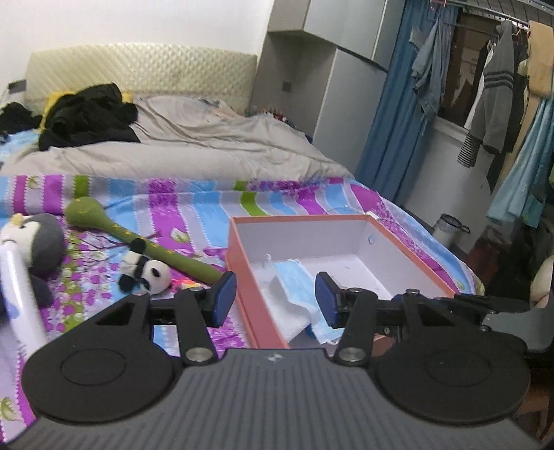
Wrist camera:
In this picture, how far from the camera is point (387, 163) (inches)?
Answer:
90.1
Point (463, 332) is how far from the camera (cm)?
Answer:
5.8
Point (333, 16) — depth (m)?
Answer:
1.447
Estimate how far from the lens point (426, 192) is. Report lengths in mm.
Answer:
2158
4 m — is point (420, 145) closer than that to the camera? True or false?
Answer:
true
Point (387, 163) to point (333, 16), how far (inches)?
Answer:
56.2
